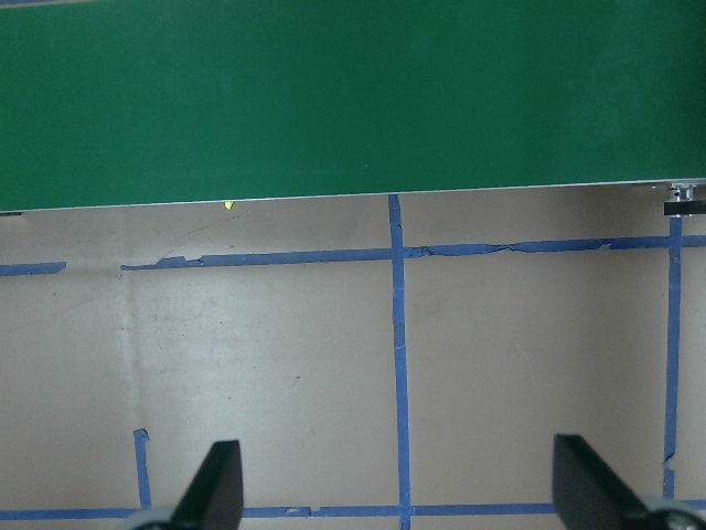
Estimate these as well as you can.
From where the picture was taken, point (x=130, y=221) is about 46 centimeters away.
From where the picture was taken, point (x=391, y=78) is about 37 centimeters away.
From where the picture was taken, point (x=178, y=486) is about 49 centimeters away.
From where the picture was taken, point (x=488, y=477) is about 47 centimeters away.
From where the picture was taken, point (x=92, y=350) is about 48 centimeters away.
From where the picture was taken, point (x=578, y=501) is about 13 centimeters away.
